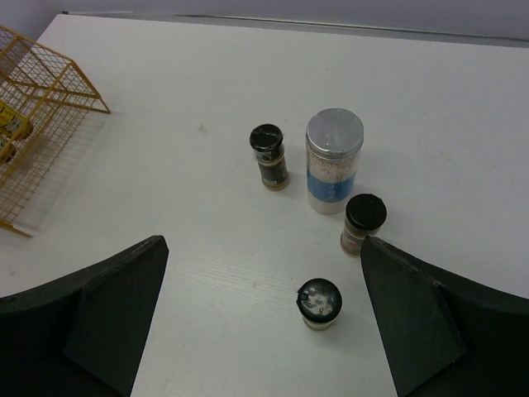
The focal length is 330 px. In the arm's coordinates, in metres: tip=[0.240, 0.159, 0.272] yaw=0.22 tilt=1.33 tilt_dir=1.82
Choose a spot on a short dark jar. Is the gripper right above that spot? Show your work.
Short dark jar: pixel (269, 155)
Spot straight below the gripper: (296, 316)
Error right in the image: about -0.019 m
Error up in the image: about 0.173 m
Image right, in the arm's axes = (cos(yaw), sin(yaw)) = (cos(0.22), sin(0.22)) = (0.976, 0.218)
Image up, in the arm's axes = (-sin(yaw), cos(yaw)) = (-0.218, 0.976)
Move = error right * image right + error up * image up = -0.019 * (0.976, 0.218) + 0.173 * (-0.218, 0.976) = (-0.056, 0.165) m
New position = tip + move = (0.240, 0.159) + (-0.056, 0.165) = (0.184, 0.324) m
Length of the move = sqrt((-0.056)^2 + 0.165^2) = 0.174 m
Lined up (within 0.02 m)? 0.174 >= 0.02, so no
